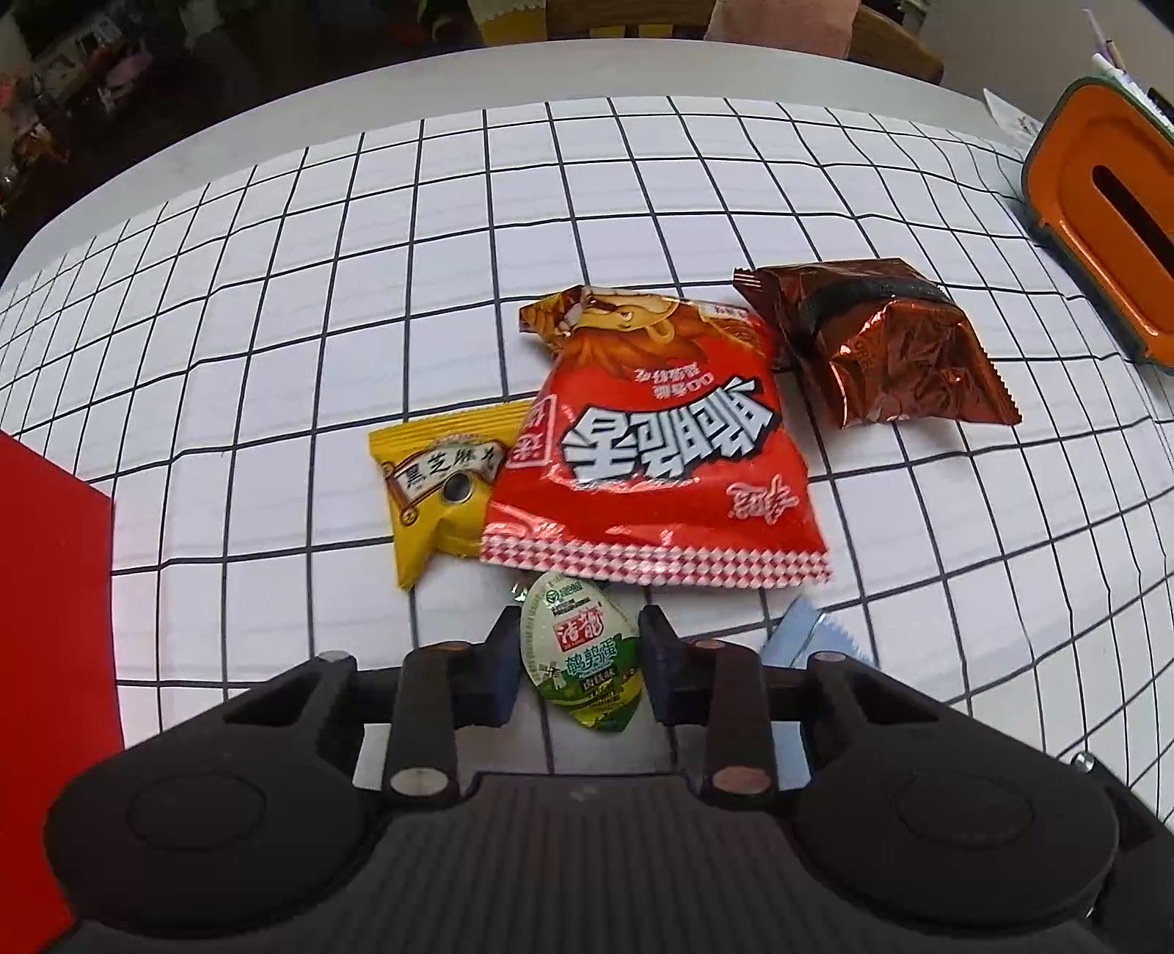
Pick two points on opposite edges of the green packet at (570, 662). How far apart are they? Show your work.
Physical size ≈ 3.1 cm
Edge pixels: (540, 694), (620, 611)
Size in pixels = √((620 − 540)² + (694 − 611)²) = 115 px
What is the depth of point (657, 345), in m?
0.167
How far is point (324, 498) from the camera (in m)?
0.180
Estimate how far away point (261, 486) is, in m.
0.181
